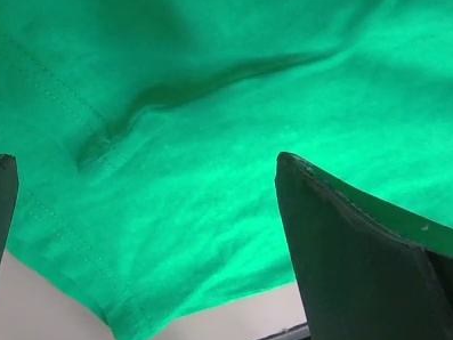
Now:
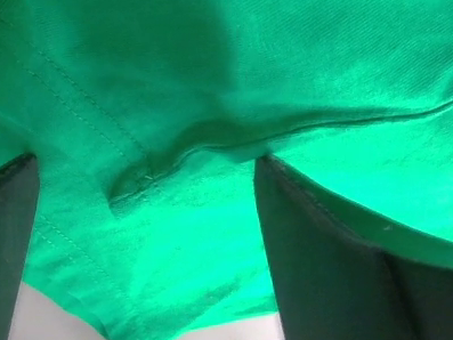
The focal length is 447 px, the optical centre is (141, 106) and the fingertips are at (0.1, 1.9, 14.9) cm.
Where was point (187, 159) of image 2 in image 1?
[138, 121]
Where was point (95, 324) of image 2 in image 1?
[93, 308]
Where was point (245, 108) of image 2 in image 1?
[181, 69]
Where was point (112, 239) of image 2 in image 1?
[93, 213]
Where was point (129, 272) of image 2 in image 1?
[115, 248]
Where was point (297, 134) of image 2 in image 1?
[227, 88]
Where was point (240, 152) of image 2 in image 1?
[184, 111]
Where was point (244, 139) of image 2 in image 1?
[185, 98]
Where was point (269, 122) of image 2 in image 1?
[205, 80]
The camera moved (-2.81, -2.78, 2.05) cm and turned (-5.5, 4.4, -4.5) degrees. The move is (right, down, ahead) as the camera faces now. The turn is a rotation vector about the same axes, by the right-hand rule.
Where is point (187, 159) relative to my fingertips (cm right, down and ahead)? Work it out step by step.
In image 1: (138, 121)
Lens distortion: small
Without the rotation = (138, 121) rotated by (5.5, -4.4, 4.5) degrees = (104, 76)
Shift in x = 104 - 187 = -83 px
Pixels from centre = 104 - 141 = -37 px
Depth = (focal length * move right - pixels from centre * move ahead) / shift = (447 * (-2.81) - (-37) * 2.05) / (-83) = (-1256.07 - (-75.85)) / (-83) = -1180.22 / (-83) = 14.2 cm
Right of the camera = (x - centre x) * depth / focal length = (187 - 141) * 14.2 / 447 = 1.5 cm
Down from the camera = (y - centre y) * depth / focal length = (159 - 106) * 14.2 / 447 = 1.7 cm
Offset = (right, down, depth) - fingertips = (1.5, 1.7, 14.2) - (0.1, 1.9, 14.9) = (1.4, -0.2, -0.7) cm
If I closed now, would that point be between the fingertips? yes
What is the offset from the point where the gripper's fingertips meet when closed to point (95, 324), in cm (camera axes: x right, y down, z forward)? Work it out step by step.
In image 1: (93, 308)
Lens distortion: small
Without the rotation = (93, 308) rotated by (5.5, -4.4, 4.5) degrees = (47, 255)
Shift in y = 255 - 324 = -69 px
Pixels from centre = 255 - 106 = 149 px
Depth = (focal length * move down - pixels from centre * move ahead) / shift = (447 * (-2.78) - 149 * 2.05) / (-69) = (-1242.66 - 305.45) / (-69) = -1548.11 / (-69) = 22.4 cm
Right of the camera = (x - centre x) * depth / focal length = (95 - 141) * 22.4 / 447 = -2.3 cm
Down from the camera = (y - centre y) * depth / focal length = (324 - 106) * 22.4 / 447 = 10.9 cm
Offset = (right, down, depth) - fingertips = (-2.3, 10.9, 22.4) - (0.1, 1.9, 14.9) = (-2.4, 9.0, 7.5) cm
If I closed now, would that point be between the fingertips? no
